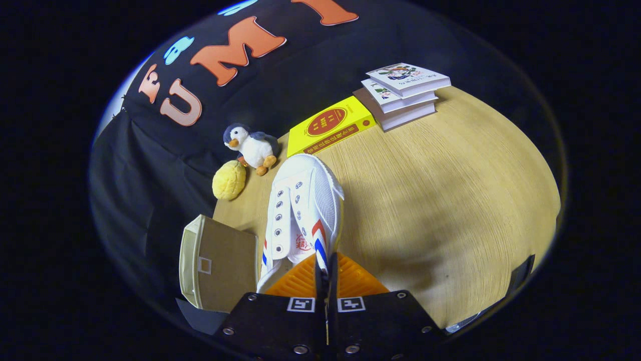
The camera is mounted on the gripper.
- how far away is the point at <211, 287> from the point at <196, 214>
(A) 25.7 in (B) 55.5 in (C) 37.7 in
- C
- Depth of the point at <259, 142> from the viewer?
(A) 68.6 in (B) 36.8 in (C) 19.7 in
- C
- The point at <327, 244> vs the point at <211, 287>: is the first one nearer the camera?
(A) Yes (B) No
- A
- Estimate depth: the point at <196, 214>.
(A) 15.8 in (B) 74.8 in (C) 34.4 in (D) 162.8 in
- C
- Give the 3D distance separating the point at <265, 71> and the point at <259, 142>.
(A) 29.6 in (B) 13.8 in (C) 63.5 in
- B
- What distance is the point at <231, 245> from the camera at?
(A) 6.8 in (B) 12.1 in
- B
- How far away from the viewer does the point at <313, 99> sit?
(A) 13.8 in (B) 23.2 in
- B
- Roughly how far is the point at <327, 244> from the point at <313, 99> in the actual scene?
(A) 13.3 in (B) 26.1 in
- B
